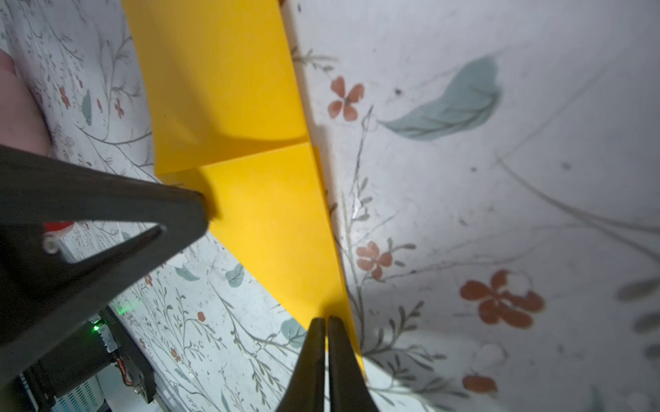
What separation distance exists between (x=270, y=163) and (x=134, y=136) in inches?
4.87

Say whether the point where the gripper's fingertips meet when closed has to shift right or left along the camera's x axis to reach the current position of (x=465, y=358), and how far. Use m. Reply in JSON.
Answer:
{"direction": "right", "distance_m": 0.043}

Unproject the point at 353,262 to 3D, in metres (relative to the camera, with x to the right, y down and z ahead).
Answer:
(0.009, 0.021, 0.084)

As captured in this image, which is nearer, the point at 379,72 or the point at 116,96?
the point at 379,72

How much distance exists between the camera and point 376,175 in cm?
7.1

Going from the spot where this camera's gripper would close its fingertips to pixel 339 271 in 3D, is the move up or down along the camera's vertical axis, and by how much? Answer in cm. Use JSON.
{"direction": "up", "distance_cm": 2.5}

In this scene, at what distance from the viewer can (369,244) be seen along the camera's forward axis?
0.258 ft

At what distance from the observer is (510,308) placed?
61 mm

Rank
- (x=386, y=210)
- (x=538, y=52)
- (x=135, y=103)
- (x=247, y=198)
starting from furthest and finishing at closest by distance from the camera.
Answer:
(x=135, y=103)
(x=247, y=198)
(x=386, y=210)
(x=538, y=52)

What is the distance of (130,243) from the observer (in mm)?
89

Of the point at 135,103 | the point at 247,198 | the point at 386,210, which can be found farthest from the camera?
the point at 135,103

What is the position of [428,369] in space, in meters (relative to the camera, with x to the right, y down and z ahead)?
(0.034, 0.054, 0.079)

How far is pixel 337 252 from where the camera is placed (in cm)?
8.6

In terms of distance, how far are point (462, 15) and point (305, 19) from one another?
4.3cm

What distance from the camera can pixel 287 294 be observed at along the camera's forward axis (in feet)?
0.347

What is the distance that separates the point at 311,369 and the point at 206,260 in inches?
4.01

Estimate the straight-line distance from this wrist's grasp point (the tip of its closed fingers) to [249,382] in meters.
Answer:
0.099

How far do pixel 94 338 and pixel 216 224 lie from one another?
1.052 ft

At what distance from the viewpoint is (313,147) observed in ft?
0.262

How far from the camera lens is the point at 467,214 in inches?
2.40

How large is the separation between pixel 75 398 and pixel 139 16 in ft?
2.697

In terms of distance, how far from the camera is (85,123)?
0.622 ft

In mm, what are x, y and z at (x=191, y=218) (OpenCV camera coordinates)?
(-53, 7, 89)

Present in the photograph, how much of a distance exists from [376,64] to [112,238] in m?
0.290

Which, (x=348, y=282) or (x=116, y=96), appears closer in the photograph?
(x=348, y=282)

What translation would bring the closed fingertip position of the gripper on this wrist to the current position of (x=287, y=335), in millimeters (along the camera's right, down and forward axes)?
(-20, 14, 22)
